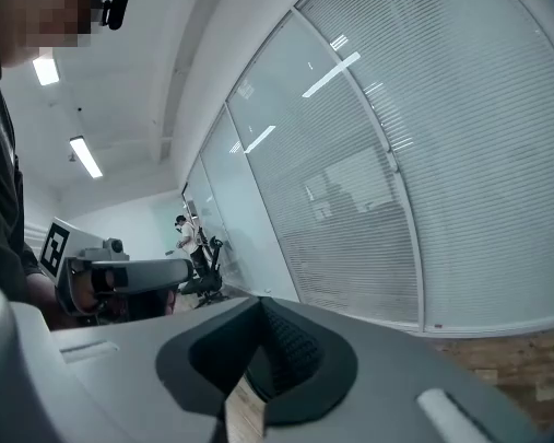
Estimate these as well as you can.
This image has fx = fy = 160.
Is pixel column 161, row 142 nearer than 200 centimeters to the camera or not?
A) Yes
B) No
Answer: B
camera to pixel column 357, row 123 distance pls
A) 81 centimeters
B) 22 centimeters
C) 11 centimeters
D) 42 centimeters
Answer: A
What's the distance from my viewpoint to pixel column 326, row 283?
A) 237 centimeters
B) 139 centimeters
Answer: B
How far away does pixel column 284, row 128 sit from the point where this was shot?
A) 57 centimeters
B) 28 centimeters
C) 117 centimeters
Answer: C
I need to know: is pixel column 318, row 186 nearer the camera than pixel column 397, row 173 is?
A) No
B) Yes
Answer: A
If you stretched a string from pixel column 318, row 186 straight to pixel column 357, row 123, how long would it be?
A) 25 centimeters
B) 48 centimeters
Answer: B
Guess how far pixel column 388, row 258 is from the lens.
A) 51 centimeters
B) 94 centimeters
Answer: B
